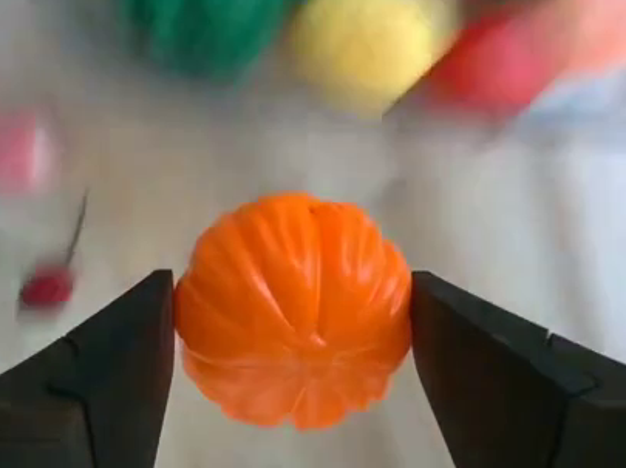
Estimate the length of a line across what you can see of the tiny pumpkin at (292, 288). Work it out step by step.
True span ≈ 4.7 cm
Edges: (292, 193), (292, 422)
Span in pixels = 422 - 193 = 229 px
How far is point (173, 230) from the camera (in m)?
0.215
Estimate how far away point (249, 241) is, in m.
0.091
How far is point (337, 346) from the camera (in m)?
0.094
